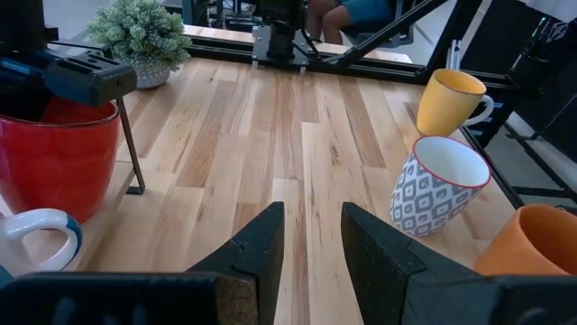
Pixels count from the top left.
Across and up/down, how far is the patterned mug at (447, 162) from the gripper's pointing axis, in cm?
Go 18.0 centimetres right and 6.2 centimetres down.
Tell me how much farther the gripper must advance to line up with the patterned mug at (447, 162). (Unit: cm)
It's 23.7 centimetres.
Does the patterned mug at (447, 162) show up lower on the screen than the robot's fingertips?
No.
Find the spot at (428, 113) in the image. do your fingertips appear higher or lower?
In the image, the fingertips appear lower than the spot at (428, 113).
